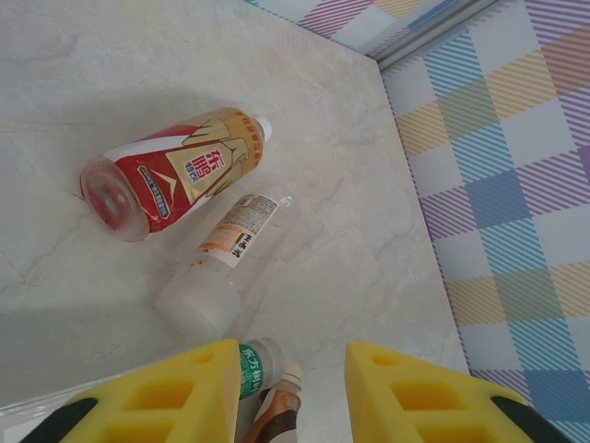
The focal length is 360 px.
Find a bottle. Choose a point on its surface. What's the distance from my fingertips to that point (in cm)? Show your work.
Where the fingertips would meet: pixel (292, 359), depth ≈ 9.3 cm
Bottle: pixel (152, 180), depth ≈ 23.8 cm
Ahead = object depth - fingertip depth = 23.8 - 9.3 = 14.5 cm
Right of the fingertips ≈ -9.1 cm
Down from the fingertips ≈ -6.3 cm
Total distance = √(ahead² + right² + down²) = √(14.5² + (-9.1)² + (-6.3)²) = 18.2 cm
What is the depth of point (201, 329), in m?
0.261
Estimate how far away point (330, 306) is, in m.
0.433
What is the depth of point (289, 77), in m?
0.494
